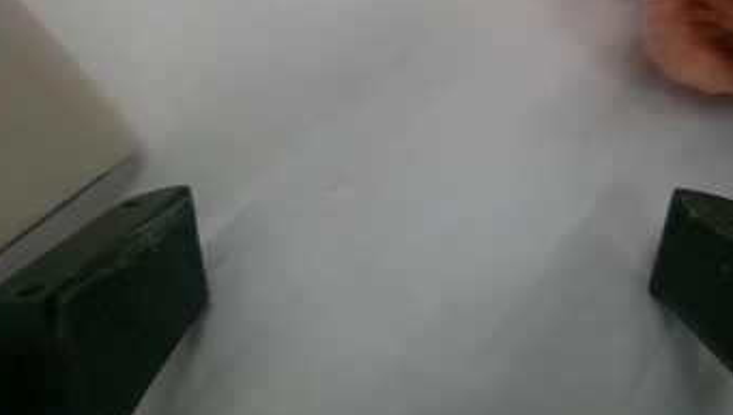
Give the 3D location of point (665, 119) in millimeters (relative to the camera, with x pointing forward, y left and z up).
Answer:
(111, -75, 22)

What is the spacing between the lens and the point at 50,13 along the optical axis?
128 millimetres

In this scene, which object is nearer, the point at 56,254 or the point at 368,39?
the point at 56,254

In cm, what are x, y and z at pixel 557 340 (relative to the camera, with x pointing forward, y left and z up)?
(9.0, -3.8, -2.7)

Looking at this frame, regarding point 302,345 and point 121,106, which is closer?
point 302,345

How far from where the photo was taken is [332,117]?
113mm

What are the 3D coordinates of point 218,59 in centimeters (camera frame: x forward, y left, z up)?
(12.1, 3.7, 3.8)

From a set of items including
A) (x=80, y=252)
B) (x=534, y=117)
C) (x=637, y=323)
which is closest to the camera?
(x=80, y=252)

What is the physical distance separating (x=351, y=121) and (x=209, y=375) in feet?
0.207

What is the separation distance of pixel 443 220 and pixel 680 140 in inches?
2.48

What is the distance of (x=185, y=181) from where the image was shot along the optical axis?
0.107 metres

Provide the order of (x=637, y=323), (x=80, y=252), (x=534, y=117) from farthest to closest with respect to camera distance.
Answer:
(x=534, y=117)
(x=637, y=323)
(x=80, y=252)

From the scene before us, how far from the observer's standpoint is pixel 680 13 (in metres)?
0.103

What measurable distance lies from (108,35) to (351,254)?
8.7cm

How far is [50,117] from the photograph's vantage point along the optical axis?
112 mm

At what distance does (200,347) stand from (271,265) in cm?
2.0

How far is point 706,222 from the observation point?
71 millimetres

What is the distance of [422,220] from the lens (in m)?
0.102

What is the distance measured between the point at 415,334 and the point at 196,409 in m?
0.043

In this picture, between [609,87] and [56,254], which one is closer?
[56,254]

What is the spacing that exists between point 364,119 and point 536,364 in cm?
6.7

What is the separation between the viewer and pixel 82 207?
10.5cm

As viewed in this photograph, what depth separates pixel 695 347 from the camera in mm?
81
